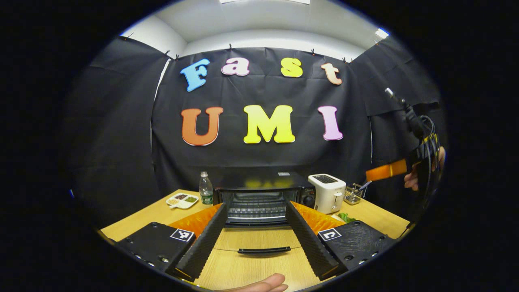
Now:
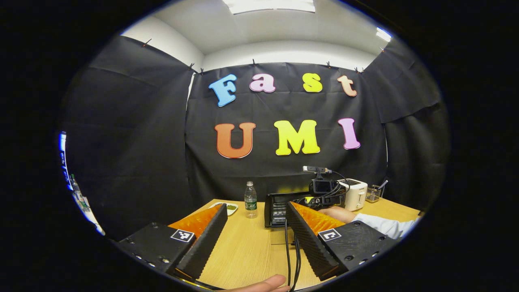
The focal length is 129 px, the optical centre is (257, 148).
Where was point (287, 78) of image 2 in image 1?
[264, 62]
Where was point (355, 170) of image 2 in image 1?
[335, 165]
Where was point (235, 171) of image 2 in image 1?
[199, 159]
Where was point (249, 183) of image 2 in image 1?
[204, 174]
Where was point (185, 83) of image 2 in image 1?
[158, 70]
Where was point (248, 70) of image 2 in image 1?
[223, 54]
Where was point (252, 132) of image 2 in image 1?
[219, 117]
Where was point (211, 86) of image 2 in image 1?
[182, 71]
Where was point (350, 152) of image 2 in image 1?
[331, 144]
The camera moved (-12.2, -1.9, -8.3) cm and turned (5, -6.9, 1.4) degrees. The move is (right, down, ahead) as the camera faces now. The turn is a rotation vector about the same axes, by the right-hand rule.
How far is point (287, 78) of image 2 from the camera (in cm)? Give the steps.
Match in image 1: (264, 62)
Lens distortion: too large to triangulate
Depth ~ 95.7 cm
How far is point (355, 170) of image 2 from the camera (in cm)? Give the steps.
Match in image 1: (335, 165)
Lens distortion: too large to triangulate
Depth ~ 77.5 cm
